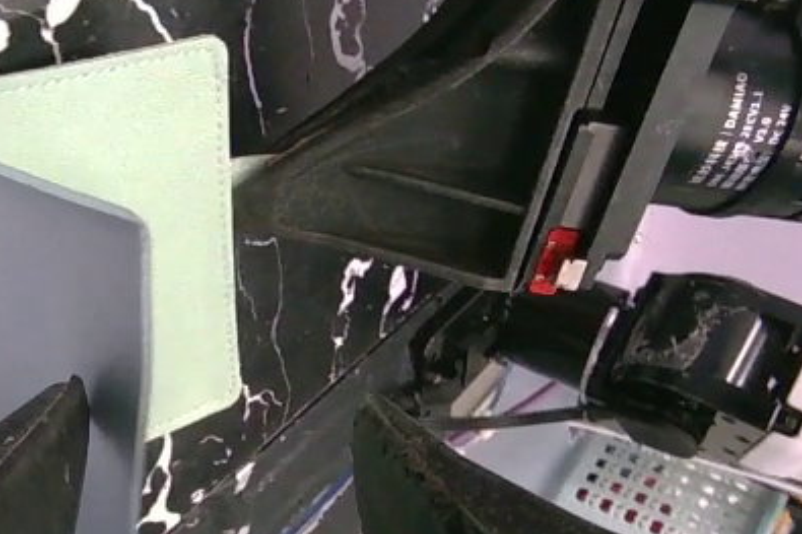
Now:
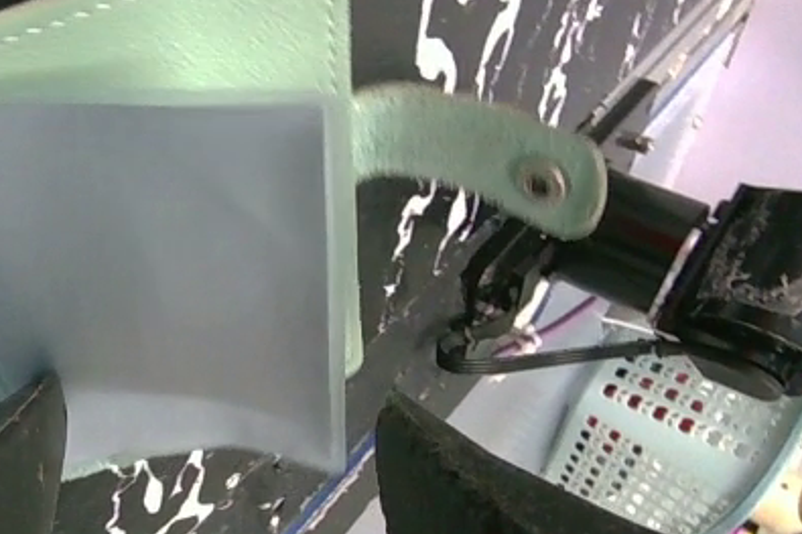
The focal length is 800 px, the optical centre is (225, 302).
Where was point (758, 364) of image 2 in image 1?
[673, 422]
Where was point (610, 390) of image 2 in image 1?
[582, 494]
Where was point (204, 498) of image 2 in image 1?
[171, 506]
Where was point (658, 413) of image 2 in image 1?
[629, 515]
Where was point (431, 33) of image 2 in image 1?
hidden
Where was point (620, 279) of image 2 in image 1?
[561, 360]
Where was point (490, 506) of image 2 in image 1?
on the gripper
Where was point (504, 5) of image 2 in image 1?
hidden
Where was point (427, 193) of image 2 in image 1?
[365, 259]
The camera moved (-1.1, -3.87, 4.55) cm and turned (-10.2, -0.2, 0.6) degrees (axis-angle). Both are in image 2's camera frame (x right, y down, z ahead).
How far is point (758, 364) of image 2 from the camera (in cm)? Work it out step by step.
Same point in image 1: (673, 422)
Lens distortion: too large to triangulate
Depth by eye ≈ 33.4 cm
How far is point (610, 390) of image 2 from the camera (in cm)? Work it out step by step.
Same point in image 1: (582, 494)
Lens distortion: small
With the camera's turn undone = (582, 494) rotated by (10.2, 0.2, -0.6) degrees = (577, 345)
Parallax in y = 345 − 390 = -45 px
Pixels from centre = 345 − 302 = 43 px
Depth = (focal length × move down − pixels from centre × move ahead) / parallax = (800 × (-3.87) − 43 × 4.55) / (-45) = (-3096 − 195.65) / (-45) = -3291.65 / (-45) = 73.1 cm
